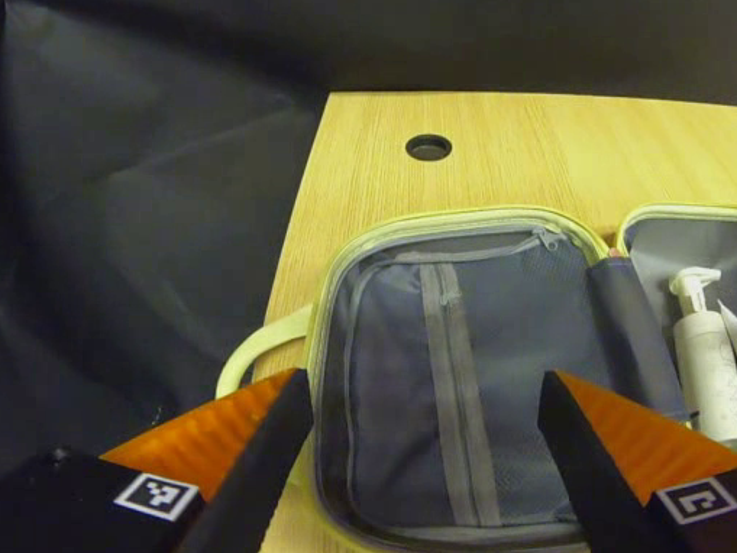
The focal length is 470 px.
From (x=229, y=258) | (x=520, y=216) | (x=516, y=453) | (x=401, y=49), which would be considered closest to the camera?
(x=516, y=453)

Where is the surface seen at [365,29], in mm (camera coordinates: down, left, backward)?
(-331, 11, -480)

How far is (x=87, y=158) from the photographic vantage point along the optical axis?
0.558m

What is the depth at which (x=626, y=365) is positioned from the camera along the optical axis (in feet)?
0.855

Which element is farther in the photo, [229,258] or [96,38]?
[229,258]

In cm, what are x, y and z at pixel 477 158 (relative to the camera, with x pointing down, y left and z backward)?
(-15.6, -12.7, -51.5)

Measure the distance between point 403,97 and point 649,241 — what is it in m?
0.424

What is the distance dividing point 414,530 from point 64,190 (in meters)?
0.649

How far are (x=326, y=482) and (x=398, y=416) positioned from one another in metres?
0.069

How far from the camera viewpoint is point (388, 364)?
31.4 cm

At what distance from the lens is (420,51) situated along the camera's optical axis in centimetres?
50.5

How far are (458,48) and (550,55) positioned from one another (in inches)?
4.73

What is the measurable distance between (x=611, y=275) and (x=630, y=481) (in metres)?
0.254

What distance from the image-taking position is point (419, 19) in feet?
1.505

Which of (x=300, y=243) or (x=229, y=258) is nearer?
(x=300, y=243)

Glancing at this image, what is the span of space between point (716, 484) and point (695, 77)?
2.101 ft

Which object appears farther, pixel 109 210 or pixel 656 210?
pixel 109 210

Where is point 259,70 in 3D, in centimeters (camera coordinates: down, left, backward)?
(-30.7, 15.5, -55.6)

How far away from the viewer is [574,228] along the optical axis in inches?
13.40

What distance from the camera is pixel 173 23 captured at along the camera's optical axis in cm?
46.7

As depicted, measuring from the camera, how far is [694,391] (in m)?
0.243

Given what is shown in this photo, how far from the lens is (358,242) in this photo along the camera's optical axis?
1.162 feet

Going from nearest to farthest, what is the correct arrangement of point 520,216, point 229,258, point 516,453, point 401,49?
point 516,453, point 520,216, point 401,49, point 229,258
